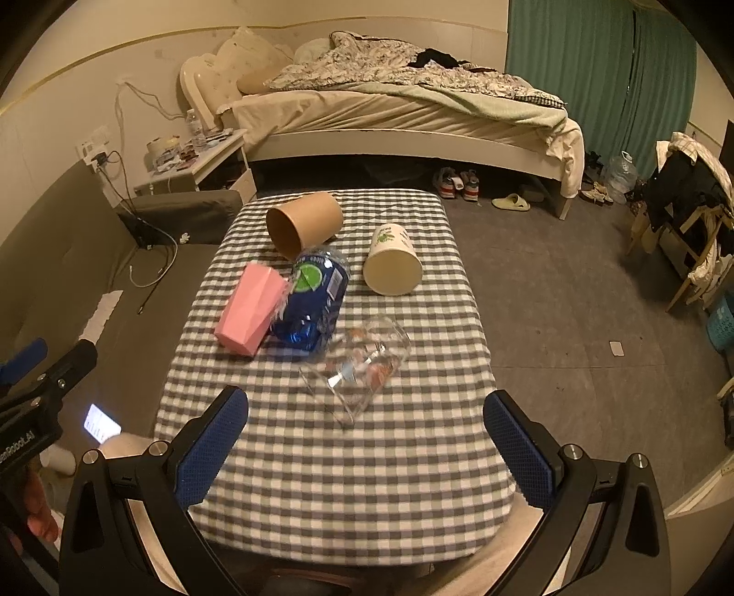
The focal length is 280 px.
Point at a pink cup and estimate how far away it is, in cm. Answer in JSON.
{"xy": [249, 310], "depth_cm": 29.4}
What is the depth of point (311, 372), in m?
0.303
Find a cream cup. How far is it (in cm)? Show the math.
Location: (392, 265)
Endpoints: (368, 253), (422, 269)
Apparent size = √((422 − 368)² + (269 − 253)²) = 56 px
Real size ≈ 6.8 cm
Distance from the camera = focal length × real size / apparent size = 280 × 6.8 / 56 = 34.0 cm
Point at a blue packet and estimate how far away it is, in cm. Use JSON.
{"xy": [317, 293], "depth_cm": 29.1}
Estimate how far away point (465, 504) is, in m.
0.208
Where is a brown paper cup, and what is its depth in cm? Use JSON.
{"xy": [304, 222], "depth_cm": 35.8}
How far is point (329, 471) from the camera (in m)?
0.237
